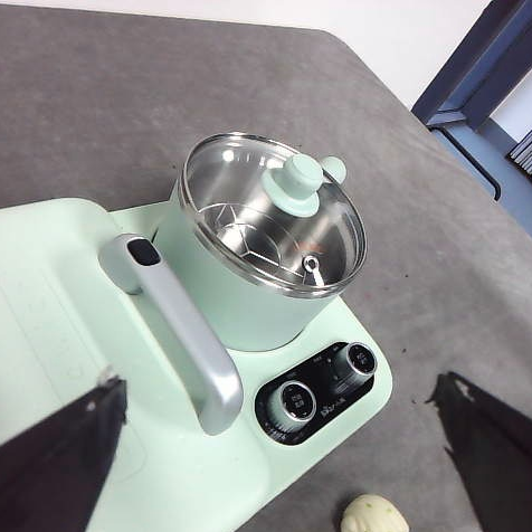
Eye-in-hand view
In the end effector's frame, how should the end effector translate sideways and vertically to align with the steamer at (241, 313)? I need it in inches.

Left: 1.2 in, down: 3.4 in

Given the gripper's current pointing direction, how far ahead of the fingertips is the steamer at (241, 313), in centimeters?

Approx. 22.6 cm

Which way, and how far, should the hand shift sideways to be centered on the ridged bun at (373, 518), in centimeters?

Right: 7.0 cm

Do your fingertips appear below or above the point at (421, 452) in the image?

Above

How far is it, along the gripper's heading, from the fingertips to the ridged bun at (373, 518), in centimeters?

Approx. 20.4 cm

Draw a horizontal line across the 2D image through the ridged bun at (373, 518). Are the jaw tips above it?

Yes

